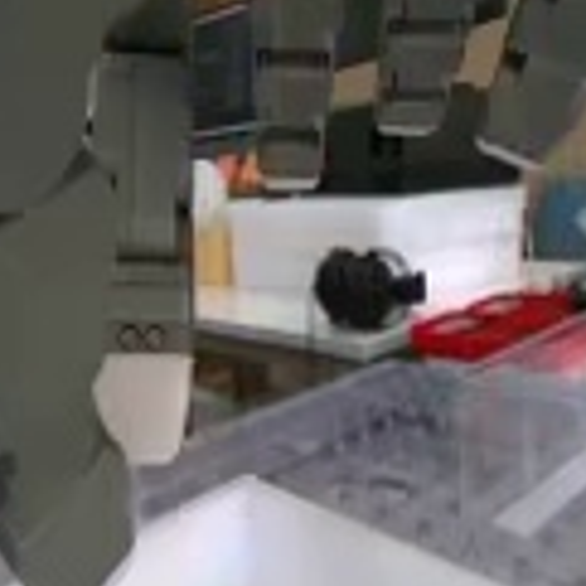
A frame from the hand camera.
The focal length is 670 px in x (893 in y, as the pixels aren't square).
**what depth is the spot at (x=259, y=506) at
(A) 0.08 metres
(B) 0.37 metres
(C) 0.17 metres**
(C) 0.17 metres

**Next, the distance between the spot at (x=389, y=138) and the spot at (x=351, y=506).
(A) 2.13 metres
(B) 0.97 metres
(C) 10.13 metres
(D) 4.64 metres**
(B) 0.97 metres

**How far off is the spot at (x=259, y=506) from the spot at (x=510, y=283)?
(A) 1.32 metres
(B) 0.67 metres**
(A) 1.32 metres

**Work out whether the spot at (x=510, y=283) or the spot at (x=457, y=346) is the more distant one.
(A) the spot at (x=510, y=283)
(B) the spot at (x=457, y=346)**
(A) the spot at (x=510, y=283)

**For this image, is the spot at (x=438, y=138) less than 0.5 metres away from the camera?
(A) Yes
(B) No**
(B) No

